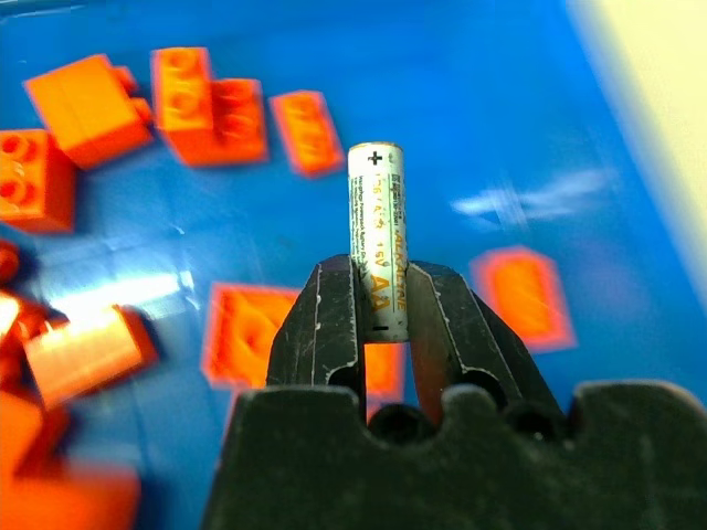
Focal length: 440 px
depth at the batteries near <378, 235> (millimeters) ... 106
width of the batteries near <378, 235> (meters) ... 0.014
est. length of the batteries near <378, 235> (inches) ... 2.0
